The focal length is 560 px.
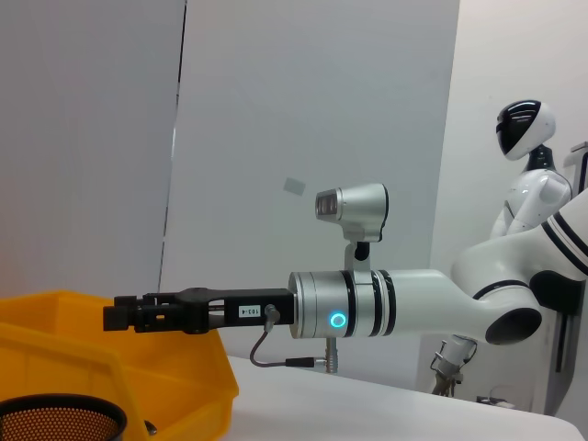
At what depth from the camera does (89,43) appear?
656mm

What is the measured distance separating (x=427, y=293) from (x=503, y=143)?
1.73 meters

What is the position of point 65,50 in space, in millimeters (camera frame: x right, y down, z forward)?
(-243, -188, 618)

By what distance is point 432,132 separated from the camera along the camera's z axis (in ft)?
2.62

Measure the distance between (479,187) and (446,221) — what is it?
200 mm

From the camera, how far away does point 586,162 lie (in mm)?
2076

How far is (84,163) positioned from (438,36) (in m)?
0.51

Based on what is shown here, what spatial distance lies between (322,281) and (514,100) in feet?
7.26

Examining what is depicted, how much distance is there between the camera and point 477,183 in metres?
2.46

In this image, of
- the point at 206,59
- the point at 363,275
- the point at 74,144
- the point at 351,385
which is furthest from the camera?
the point at 206,59

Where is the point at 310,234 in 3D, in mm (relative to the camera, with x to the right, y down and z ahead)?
(34, 18, 832)

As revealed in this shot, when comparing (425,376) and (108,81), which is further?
(425,376)

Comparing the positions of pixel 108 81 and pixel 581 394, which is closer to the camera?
pixel 108 81

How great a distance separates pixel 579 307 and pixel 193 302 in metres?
1.69

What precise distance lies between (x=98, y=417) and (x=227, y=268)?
1.675 feet

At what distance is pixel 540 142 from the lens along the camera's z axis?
6.636 ft

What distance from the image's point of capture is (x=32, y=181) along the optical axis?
1.933 ft

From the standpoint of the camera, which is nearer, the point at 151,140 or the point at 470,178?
the point at 151,140

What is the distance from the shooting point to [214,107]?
85.9 cm

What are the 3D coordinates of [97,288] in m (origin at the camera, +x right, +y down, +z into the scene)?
(-0.245, 0.084, 0.725)

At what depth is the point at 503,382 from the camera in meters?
2.40

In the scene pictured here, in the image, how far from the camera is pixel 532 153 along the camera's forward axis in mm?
2065

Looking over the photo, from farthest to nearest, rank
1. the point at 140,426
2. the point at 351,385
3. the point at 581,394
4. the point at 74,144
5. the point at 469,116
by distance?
the point at 469,116, the point at 581,394, the point at 351,385, the point at 74,144, the point at 140,426
